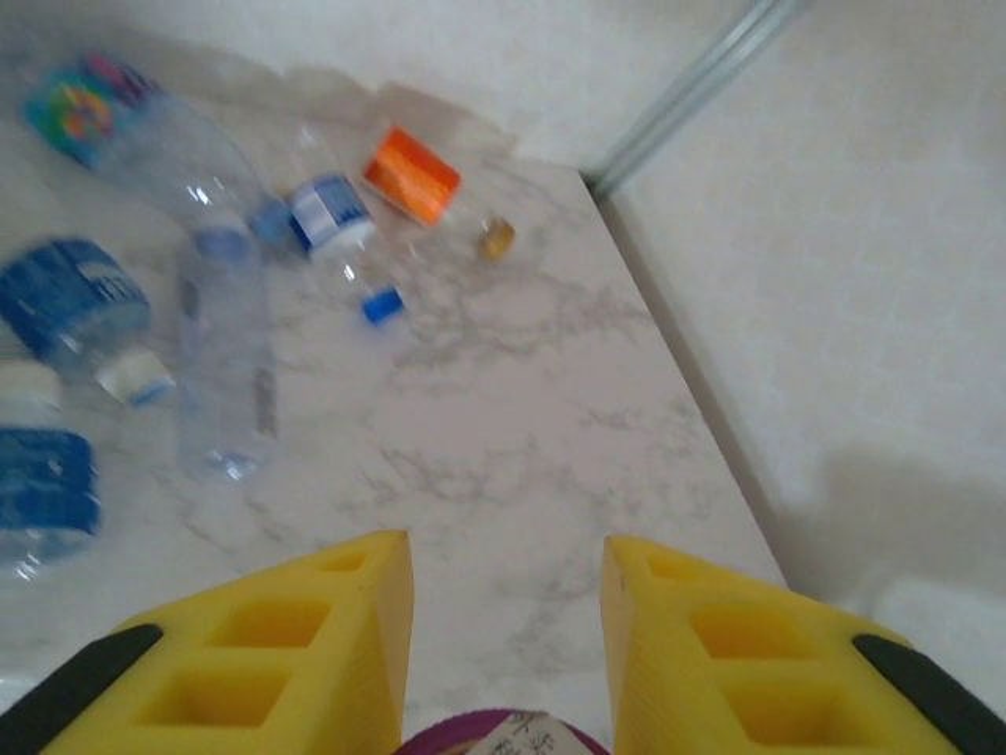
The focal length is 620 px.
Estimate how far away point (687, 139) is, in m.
0.756
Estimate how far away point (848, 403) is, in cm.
64.4
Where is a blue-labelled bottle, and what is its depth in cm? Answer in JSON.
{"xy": [47, 463], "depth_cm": 27.3}
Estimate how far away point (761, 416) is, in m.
0.718
